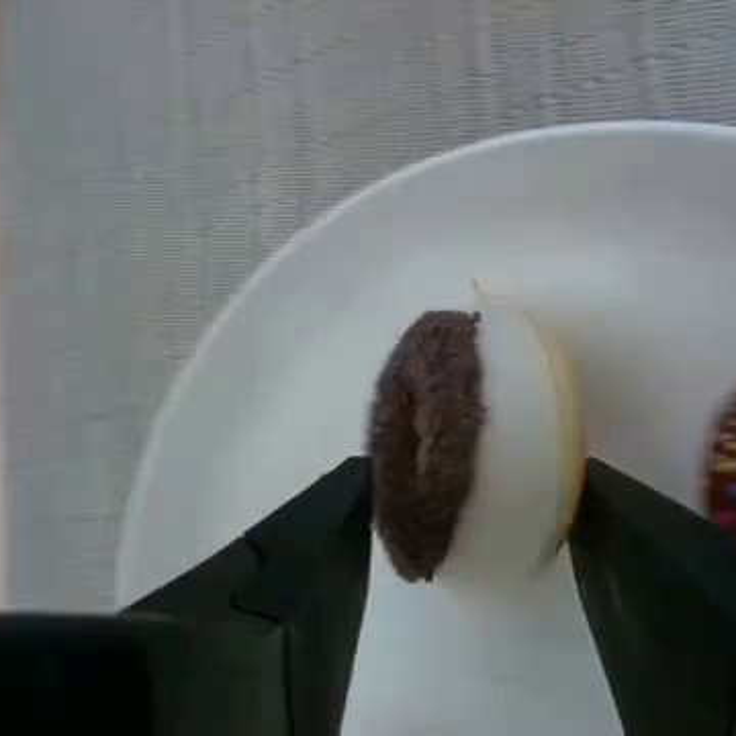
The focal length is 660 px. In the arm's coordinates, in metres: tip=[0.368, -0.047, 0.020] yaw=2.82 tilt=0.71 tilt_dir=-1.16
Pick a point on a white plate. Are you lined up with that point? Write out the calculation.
White plate: at (250, 407)
Spot straight below the gripper: (460, 491)
Error right in the picture: about -0.056 m
Error up in the picture: about 0.018 m
Picture right, in the arm's axes = (cos(yaw), sin(yaw)) = (cos(2.82), sin(2.82)) = (-0.949, 0.316)
Picture up, in the arm's axes = (-sin(yaw), cos(yaw)) = (-0.316, -0.949)
Move = error right * picture right + error up * picture up = -0.056 * (-0.949, 0.316) + 0.018 * (-0.316, -0.949) = (0.047, -0.035) m
Target = tip + move = (0.368, -0.047) + (0.047, -0.035) = (0.415, -0.082) m
Distance to move = sqrt(0.047^2 + (-0.035)^2) = 0.059 m
Lined up (within 0.02 m)? 0.059 >= 0.02, so no
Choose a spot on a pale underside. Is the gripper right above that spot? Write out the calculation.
Pale underside: at (555, 450)
Spot straight below the gripper: (460, 491)
Error right in the picture: about 0.020 m
Error up in the picture: about 0.006 m
Picture right, in the arm's axes = (cos(yaw), sin(yaw)) = (cos(2.82), sin(2.82)) = (-0.949, 0.316)
Picture up, in the arm's axes = (-sin(yaw), cos(yaw)) = (-0.316, -0.949)
Move = error right * picture right + error up * picture up = 0.020 * (-0.949, 0.316) + 0.006 * (-0.316, -0.949) = (-0.021, 0.001) m
Target = tip + move = (0.368, -0.047) + (-0.021, 0.001) = (0.347, -0.046) m
Distance to move = sqrt((-0.021)^2 + 0.001^2) = 0.021 m
Lined up (within 0.02 m)? 0.021 >= 0.02, so no
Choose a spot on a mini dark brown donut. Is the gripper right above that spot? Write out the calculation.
Mini dark brown donut: at (467, 438)
Spot straight below the gripper: (460, 491)
Error right in the picture: about 0.010 m
Error up in the picture: about 0.008 m
Picture right, in the arm's axes = (cos(yaw), sin(yaw)) = (cos(2.82), sin(2.82)) = (-0.949, 0.316)
Picture up, in the arm's axes = (-sin(yaw), cos(yaw)) = (-0.316, -0.949)
Move = error right * picture right + error up * picture up = 0.010 * (-0.949, 0.316) + 0.008 * (-0.316, -0.949) = (-0.012, -0.004) m
Target = tip + move = (0.368, -0.047) + (-0.012, -0.004) = (0.356, -0.051) m
Distance to move = sqrt((-0.012)^2 + (-0.004)^2) = 0.013 m
Lined up (within 0.02 m)? 0.013 < 0.02, so yes
